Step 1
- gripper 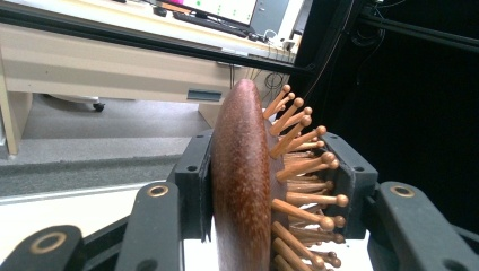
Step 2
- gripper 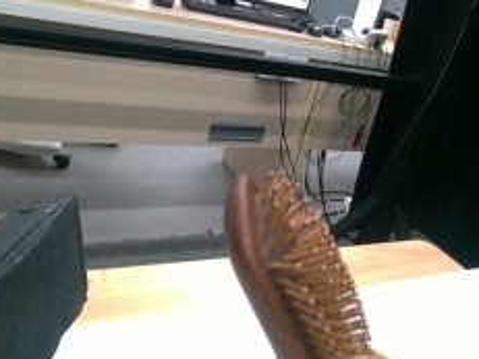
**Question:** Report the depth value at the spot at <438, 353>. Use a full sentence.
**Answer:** The camera is separated from the spot at <438, 353> by 43.3 centimeters.

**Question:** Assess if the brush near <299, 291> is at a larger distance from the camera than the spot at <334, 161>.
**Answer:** No.

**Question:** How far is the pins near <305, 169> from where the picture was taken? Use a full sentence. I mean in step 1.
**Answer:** The pins near <305, 169> has a depth from the camera of 9.2 centimeters.

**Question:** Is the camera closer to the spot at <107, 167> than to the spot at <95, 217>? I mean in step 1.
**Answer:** No.

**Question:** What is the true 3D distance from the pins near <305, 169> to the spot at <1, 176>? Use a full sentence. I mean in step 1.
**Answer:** A straight line from the pins near <305, 169> to the spot at <1, 176> would be 140.5 centimeters long.

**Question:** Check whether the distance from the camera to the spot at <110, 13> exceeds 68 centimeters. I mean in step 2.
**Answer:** Yes.

